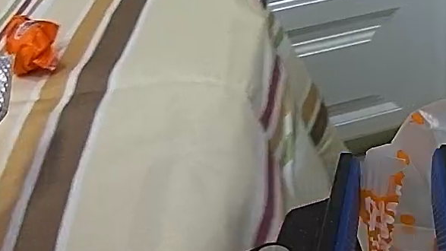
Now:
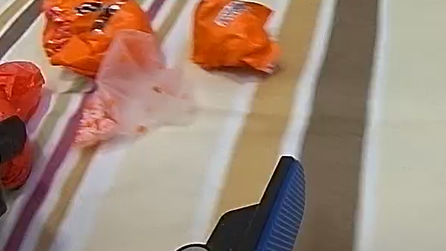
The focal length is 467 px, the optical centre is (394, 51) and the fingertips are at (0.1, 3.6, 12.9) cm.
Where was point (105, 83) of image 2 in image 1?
out of view
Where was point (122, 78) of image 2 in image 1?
out of view
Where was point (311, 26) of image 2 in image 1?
[92, 32]
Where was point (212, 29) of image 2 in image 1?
[13, 43]
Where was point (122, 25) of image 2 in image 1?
out of view
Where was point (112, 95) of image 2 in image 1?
out of view
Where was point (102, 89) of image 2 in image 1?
out of view
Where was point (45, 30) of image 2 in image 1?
out of view
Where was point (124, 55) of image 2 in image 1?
out of view
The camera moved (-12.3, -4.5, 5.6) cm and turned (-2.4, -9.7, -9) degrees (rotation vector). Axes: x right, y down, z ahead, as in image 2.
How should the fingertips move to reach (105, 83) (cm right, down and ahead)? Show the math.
In image 1: out of view, so can't triangulate
Estimated depth ~ 19.7 cm
Right of the camera ~ -14.2 cm
Down from the camera ~ 1.5 cm
Offset = (right, down, depth) - fingertips = (-14.2, 1.5, 19.7) - (0.1, 3.6, 12.9) = (-14.3, -2.1, 6.8) cm
Would closing now pinch that exact spot? no
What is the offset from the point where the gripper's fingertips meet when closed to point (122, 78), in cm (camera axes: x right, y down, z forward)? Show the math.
In image 1: out of view, so can't triangulate
Estimated depth ~ 19.8 cm
Right of the camera ~ -13.2 cm
Down from the camera ~ 1.3 cm
Offset = (right, down, depth) - fingertips = (-13.2, 1.3, 19.8) - (0.1, 3.6, 12.9) = (-13.3, -2.3, 6.9) cm
Would closing now pinch that exact spot? no
